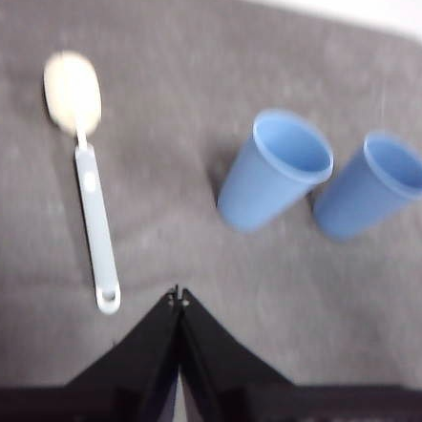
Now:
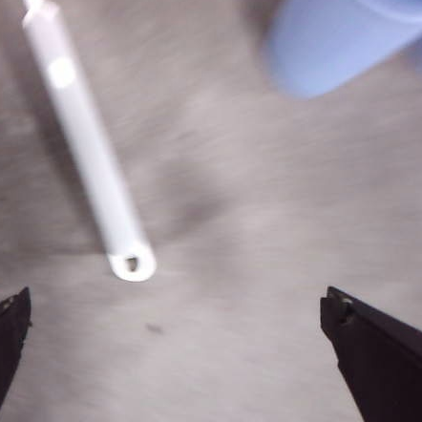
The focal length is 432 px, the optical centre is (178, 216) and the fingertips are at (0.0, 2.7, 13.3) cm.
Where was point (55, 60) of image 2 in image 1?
[88, 173]
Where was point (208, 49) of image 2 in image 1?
[183, 190]
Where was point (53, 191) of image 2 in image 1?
[67, 246]
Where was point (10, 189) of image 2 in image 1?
[39, 239]
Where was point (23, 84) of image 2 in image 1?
[62, 187]
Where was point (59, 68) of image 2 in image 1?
[89, 179]
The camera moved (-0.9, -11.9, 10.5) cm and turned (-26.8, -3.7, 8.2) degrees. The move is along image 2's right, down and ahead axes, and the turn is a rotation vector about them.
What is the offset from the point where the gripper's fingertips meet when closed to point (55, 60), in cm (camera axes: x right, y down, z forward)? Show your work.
Match in image 1: (88, 173)
Lens distortion: small
Without the rotation = (88, 173) rotated by (26.8, 3.7, -8.2) degrees = (82, -41)
Shift in y = -41 - 60 = -101 px
Pixels from centre = -41 - 216 = -257 px
Depth = (focal length · move down - pixels from centre · move ahead) / shift = (432 · (-11.9) - (-257) · 10.5) / (-101) = (-5140.8 - (-2698.5)) / (-101) = -2442.3 / (-101) = 24.2 cm
Right of the camera = (x - centre x) · depth / focal length = (55 - 178) · 24.2 / 432 = -6.9 cm
Down from the camera = (y - centre y) · depth / focal length = (60 - 216) · 24.2 / 432 = -8.7 cm
From the fingertips = (right, down, depth) - fingertips = (-6.9, -8.7, 24.2) - (0.0, 2.7, 13.3) = (-6.9, -11.4, 10.9) cm
Is that point where the fingertips would close? no
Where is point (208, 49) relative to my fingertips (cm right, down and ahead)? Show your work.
Match in image 1: (183, 190)
Lens distortion: small
Without the rotation = (183, 190) rotated by (26.8, 3.7, -8.2) degrees = (194, -38)
Shift in y = -38 - 49 = -87 px
Pixels from centre = -38 - 216 = -254 px
Depth = (focal length · move down - pixels from centre · move ahead) / shift = (432 · (-11.9) - (-254) · 10.5) / (-87) = (-5140.8 - (-2667)) / (-87) = -2473.8 / (-87) = 28.4 cm
Right of the camera = (x - centre x) · depth / focal length = (208 - 178) · 28.4 / 432 = 2.0 cm
Down from the camera = (y - centre y) · depth / focal length = (49 - 216) · 28.4 / 432 = -11.0 cm
From the fingertips = (right, down, depth) - fingertips = (2.0, -11.0, 28.4) - (0.0, 2.7, 13.3) = (2.0, -13.7, 15.1) cm
Is that point where the fingertips would close? no
